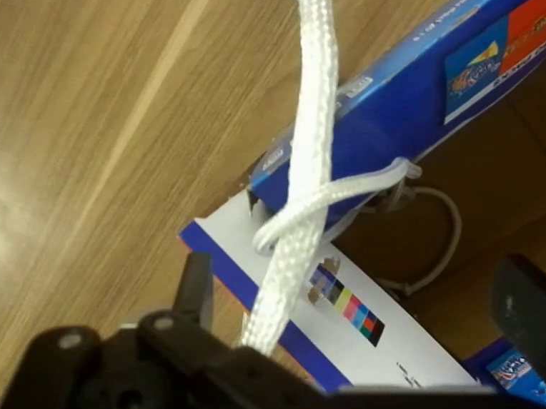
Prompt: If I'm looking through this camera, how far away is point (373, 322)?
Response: about 9.2 inches

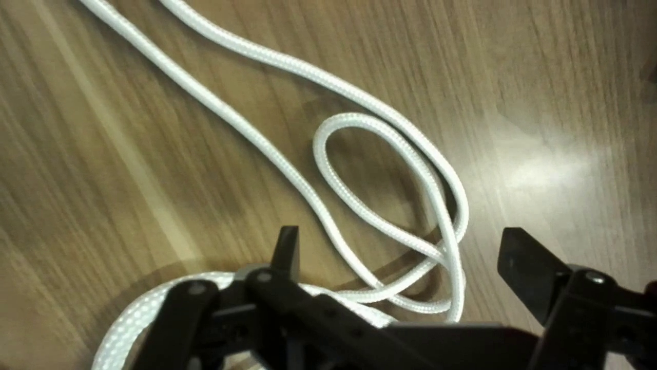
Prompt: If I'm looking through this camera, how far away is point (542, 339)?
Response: about 3.1 inches

